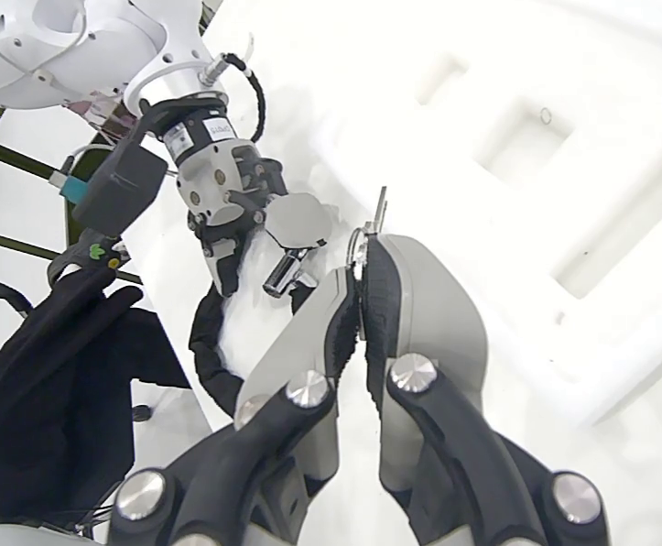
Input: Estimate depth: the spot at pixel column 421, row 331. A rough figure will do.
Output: about 0.10 meters
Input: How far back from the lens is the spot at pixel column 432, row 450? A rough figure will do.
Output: about 0.08 meters
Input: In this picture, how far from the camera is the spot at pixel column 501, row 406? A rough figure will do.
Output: about 0.27 meters
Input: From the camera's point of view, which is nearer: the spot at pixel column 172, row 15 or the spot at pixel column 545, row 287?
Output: the spot at pixel column 545, row 287
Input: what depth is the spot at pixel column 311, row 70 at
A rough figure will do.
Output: about 0.48 meters
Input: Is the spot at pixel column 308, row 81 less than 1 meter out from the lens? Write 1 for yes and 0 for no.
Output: 1
